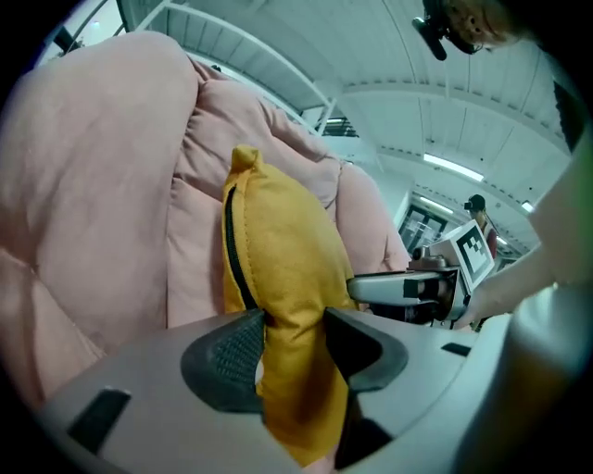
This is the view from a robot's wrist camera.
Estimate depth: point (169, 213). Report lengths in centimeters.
11.0 centimeters, roughly.
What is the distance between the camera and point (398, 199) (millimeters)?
I'd estimate 3876 millimeters.
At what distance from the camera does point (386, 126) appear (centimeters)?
Roughly 223.9 centimeters.
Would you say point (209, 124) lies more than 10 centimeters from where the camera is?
yes
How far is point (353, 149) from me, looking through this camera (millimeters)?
Roughly 4079 millimeters.
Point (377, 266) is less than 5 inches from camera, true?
no
